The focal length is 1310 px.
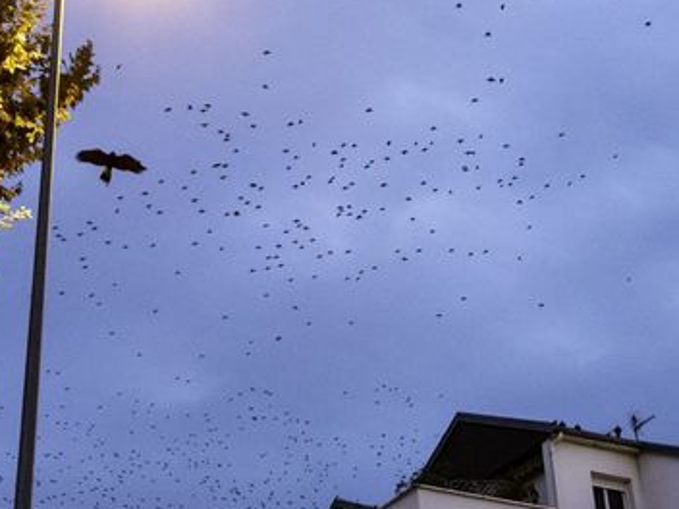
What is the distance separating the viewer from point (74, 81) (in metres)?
18.2

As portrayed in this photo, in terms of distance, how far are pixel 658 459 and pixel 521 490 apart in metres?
3.35

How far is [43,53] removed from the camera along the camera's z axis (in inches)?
707

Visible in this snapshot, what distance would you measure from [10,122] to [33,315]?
503 cm

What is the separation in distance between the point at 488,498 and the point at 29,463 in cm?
1779

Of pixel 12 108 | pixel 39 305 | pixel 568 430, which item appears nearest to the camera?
pixel 39 305

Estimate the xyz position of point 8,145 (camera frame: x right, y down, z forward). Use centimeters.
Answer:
(-439, -145, 1747)

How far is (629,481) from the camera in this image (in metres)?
31.4

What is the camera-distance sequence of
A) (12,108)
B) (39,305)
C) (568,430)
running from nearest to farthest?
1. (39,305)
2. (12,108)
3. (568,430)

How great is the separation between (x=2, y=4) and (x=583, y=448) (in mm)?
18936

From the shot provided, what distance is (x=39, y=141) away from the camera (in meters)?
17.8

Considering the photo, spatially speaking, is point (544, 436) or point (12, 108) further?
point (544, 436)

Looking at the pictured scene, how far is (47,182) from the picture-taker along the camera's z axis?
1382 cm

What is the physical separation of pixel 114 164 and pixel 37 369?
279 cm

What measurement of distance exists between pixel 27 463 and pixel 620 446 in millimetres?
21832

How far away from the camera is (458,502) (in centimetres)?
2810

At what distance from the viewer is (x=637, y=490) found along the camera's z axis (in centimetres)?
3135

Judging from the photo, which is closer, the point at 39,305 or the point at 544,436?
the point at 39,305

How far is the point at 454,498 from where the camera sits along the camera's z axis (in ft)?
92.1

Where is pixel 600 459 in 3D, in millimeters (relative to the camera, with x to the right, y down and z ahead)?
(6253, 4914, 31123)

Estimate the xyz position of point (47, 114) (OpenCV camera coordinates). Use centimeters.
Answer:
(-322, -154, 1451)

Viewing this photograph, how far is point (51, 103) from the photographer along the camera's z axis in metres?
14.6
